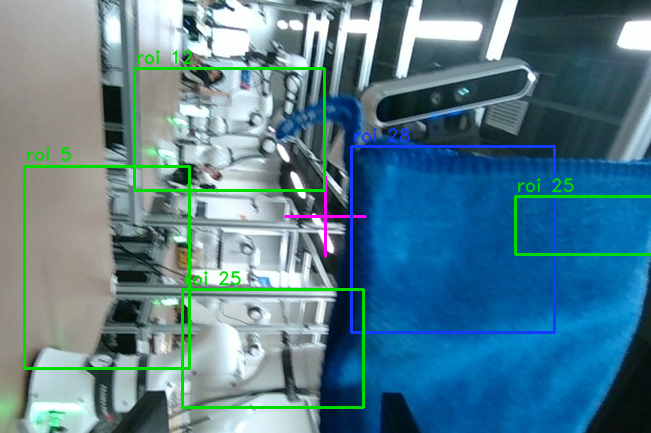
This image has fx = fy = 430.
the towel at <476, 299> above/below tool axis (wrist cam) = up: 0.048 meters
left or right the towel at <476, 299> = right
